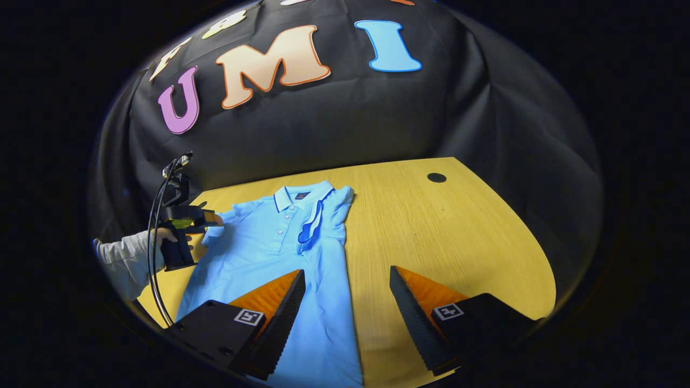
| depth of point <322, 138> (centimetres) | 50.2 |
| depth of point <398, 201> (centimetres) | 37.3 |
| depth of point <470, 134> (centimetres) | 50.7 |
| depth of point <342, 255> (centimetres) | 26.0 |
